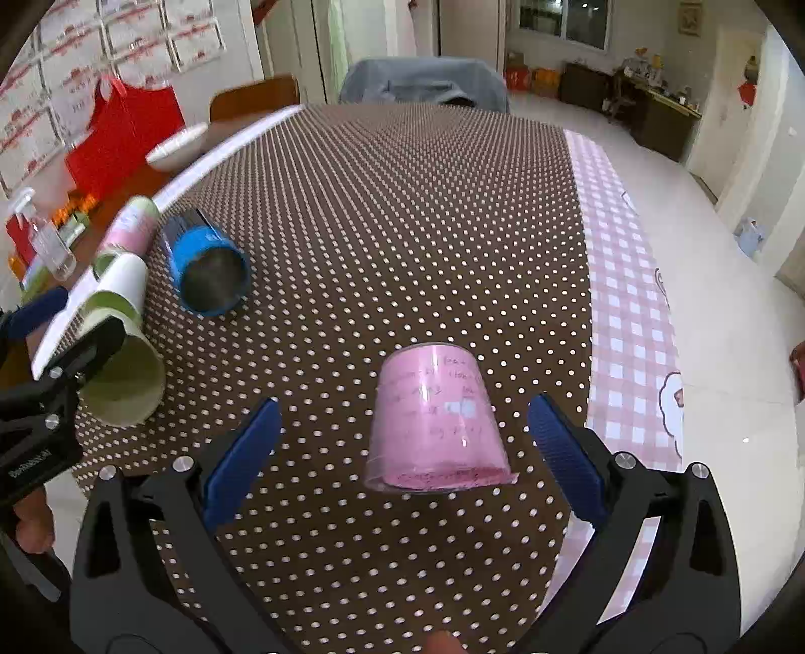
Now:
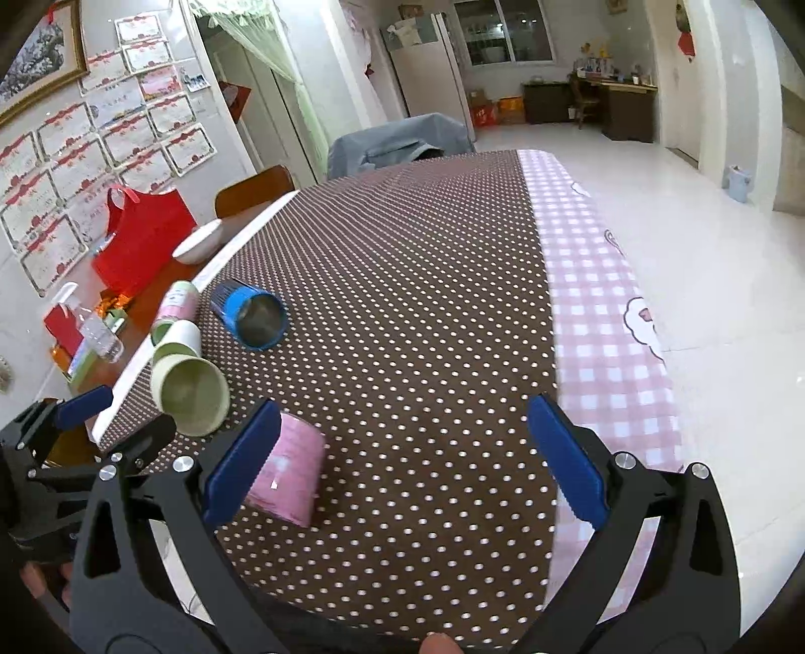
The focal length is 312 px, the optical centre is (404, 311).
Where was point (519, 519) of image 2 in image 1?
[497, 616]
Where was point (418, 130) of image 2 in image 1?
[453, 73]
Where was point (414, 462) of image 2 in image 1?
[389, 535]
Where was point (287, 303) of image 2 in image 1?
[255, 252]
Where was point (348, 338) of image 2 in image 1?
[324, 329]
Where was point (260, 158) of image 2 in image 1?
[272, 65]
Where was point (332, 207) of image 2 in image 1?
[338, 135]
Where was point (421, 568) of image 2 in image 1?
[382, 646]
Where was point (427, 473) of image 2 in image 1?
[404, 552]
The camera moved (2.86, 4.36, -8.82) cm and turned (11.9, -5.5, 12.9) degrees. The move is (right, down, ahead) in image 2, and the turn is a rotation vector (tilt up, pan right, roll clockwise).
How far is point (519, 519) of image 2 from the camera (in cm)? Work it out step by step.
Match in image 1: (497, 616)
Lens distortion: too large to triangulate
Estimated depth: about 14.7 cm
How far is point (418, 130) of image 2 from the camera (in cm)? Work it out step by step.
Match in image 1: (453, 73)
Lens distortion: too large to triangulate
Estimated depth: about 88.0 cm
